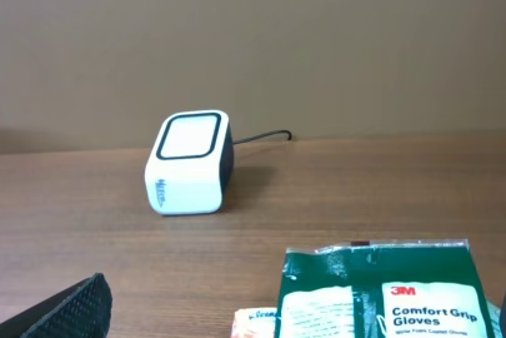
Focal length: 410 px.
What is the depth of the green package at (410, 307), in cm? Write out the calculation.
Real span ≈ 13.3 cm
Endpoints: (279, 307), (487, 307)
Apparent span = 487 − 279 = 208 px
Depth = focal length × real span / apparent span = 410 × 13.3 / 208 = 26.2 cm
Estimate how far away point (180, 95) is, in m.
0.637
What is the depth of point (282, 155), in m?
0.594
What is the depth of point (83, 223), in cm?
48.2
